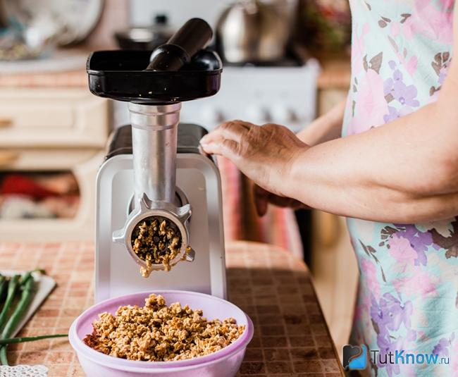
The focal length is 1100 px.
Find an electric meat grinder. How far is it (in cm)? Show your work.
Location: (158, 166)
Edge pixels: (158, 289), (161, 46)
Span in the image = sqrt((161 - 158)**2 + (289 - 46)**2) = 243 px
Real span ~ 33.0 cm
Distance = focal length * real span / span in the image = 1100 * 33.0 / 243 = 149.4 cm
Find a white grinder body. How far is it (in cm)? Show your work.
Location: (199, 221)
Edge pixels: (156, 289), (180, 124)
Span in the image = sqrt((180 - 156)**2 + (289 - 124)**2) = 167 px
Real span ~ 22.9 cm
Distance = focal length * real span / span in the image = 1100 * 22.9 / 167 = 150.8 cm
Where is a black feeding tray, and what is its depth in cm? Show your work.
Location: (152, 84)
Edge pixels: (87, 74), (220, 79)
Span in the image = sqrt((220 - 87)**2 + (79 - 74)**2) = 133 px
Real span ~ 16.3 cm
Distance = focal length * real span / span in the image = 1100 * 16.3 / 133 = 134.8 cm
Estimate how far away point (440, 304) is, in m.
1.46
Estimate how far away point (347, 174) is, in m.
1.35
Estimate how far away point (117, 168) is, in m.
1.48
